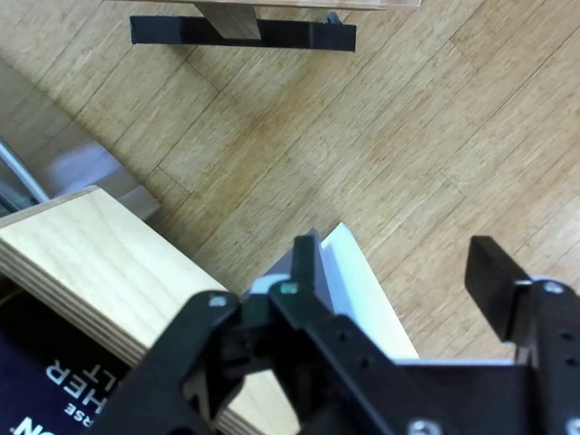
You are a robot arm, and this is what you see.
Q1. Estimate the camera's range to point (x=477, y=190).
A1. 4.9 feet

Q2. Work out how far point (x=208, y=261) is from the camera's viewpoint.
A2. 5.1 feet

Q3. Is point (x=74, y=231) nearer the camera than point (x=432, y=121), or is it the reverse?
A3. Point (x=74, y=231)

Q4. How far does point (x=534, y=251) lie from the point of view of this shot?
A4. 5.1 feet

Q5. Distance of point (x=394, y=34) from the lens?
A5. 4.6 feet

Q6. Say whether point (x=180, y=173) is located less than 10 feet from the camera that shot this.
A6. Yep

